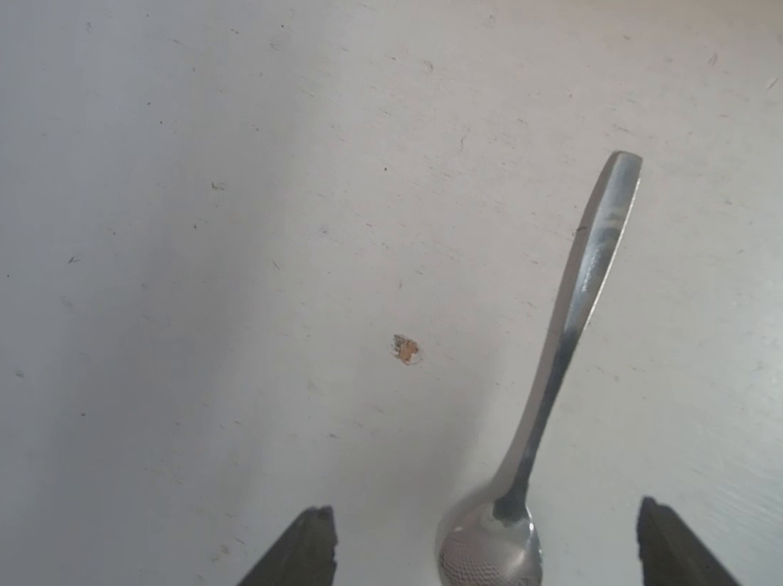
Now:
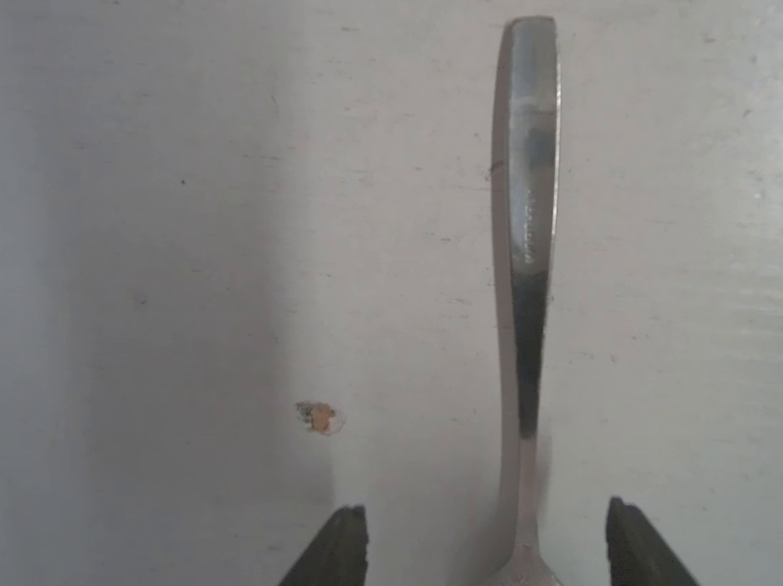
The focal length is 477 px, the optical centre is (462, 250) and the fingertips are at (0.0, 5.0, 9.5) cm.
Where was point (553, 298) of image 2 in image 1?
[590, 324]
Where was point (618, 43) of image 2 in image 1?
[675, 185]
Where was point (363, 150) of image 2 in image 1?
[503, 190]
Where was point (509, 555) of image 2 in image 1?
[498, 502]
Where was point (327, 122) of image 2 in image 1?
[488, 166]
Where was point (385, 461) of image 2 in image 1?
[439, 396]
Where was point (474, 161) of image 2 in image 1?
[568, 221]
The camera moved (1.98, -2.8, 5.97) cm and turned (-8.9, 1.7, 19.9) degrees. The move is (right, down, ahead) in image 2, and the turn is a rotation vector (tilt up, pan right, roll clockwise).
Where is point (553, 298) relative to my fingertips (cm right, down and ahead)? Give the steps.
Match in image 1: (590, 324)
Lens distortion: small
Without the rotation = (590, 324) rotated by (8.9, -1.7, -19.9) degrees = (579, 206)
Parallax in y = 206 - 298 = -92 px
Pixels from centre = 206 - 250 = -44 px
Depth = (focal length * move down - pixels from centre * move ahead) / parallax = (477 * (-2.8) - (-44) * 5.97) / (-92) = (-1335.6 - (-262.68)) / (-92) = -1072.92 / (-92) = 11.7 cm
Right of the camera = (x - centre x) * depth / focal length = (553 - 462) * 11.7 / 477 = 2.2 cm
Down from the camera = (y - centre y) * depth / focal length = (298 - 250) * 11.7 / 477 = 1.2 cm
From the fingertips = (right, down, depth) - fingertips = (2.2, 1.2, 11.7) - (0.0, 5.0, 9.5) = (2.2, -3.8, 2.2) cm
Between the fingers? no
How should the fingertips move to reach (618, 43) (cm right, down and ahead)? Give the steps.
Match in image 1: (675, 185)
Lens distortion: small
Without the rotation = (675, 185) rotated by (8.9, -1.7, -19.9) degrees = (619, 40)
Parallax in y = 40 - 43 = -3 px, too small to triangulate
Depth by eye ≈ 9.6 cm
Right of the camera ≈ 3.1 cm
Down from the camera ≈ -3.9 cm
From the fingertips = (right, down, depth) - fingertips = (3.1, -3.9, 9.6) - (0.0, 5.0, 9.5) = (3.1, -8.9, 0.1) cm
Between the fingers? no
